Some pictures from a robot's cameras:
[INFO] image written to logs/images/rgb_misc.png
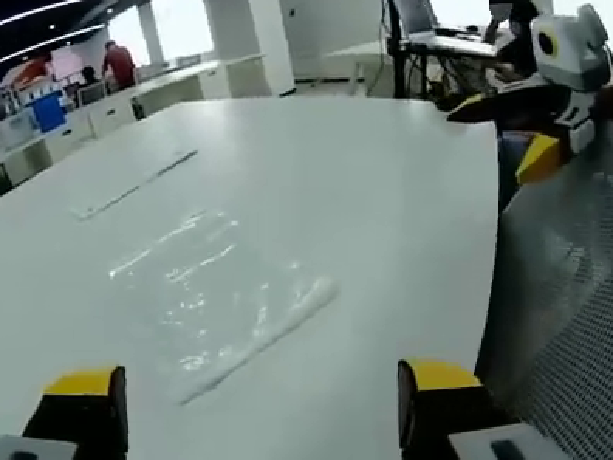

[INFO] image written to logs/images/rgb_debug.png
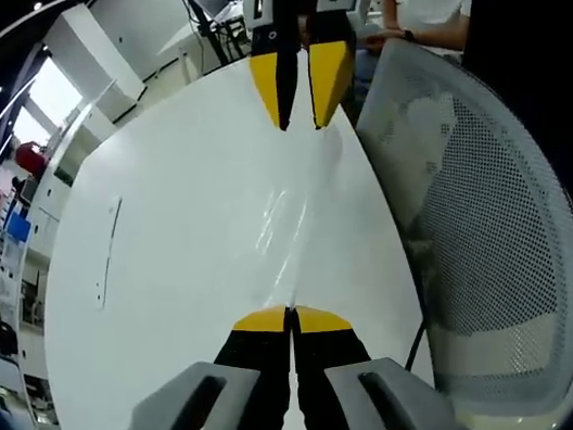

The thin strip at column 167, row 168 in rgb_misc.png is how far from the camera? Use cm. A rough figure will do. 61
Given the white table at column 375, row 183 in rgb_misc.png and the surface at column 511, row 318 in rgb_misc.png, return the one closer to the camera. surface at column 511, row 318 in rgb_misc.png
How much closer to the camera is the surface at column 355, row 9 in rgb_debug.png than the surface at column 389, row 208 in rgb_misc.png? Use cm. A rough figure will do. 31
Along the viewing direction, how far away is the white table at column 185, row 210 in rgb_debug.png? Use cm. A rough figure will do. 39
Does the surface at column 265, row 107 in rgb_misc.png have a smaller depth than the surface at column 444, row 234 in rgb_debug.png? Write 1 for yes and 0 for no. 0
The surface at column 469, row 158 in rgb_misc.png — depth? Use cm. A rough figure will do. 48
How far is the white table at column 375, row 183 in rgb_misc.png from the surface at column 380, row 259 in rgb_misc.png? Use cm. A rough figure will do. 16
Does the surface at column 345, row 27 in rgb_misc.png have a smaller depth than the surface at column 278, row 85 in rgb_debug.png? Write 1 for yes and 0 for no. 0
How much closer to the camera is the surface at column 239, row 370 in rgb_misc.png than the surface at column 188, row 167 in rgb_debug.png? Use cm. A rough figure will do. 21
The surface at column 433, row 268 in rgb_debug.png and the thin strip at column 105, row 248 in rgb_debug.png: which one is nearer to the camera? surface at column 433, row 268 in rgb_debug.png
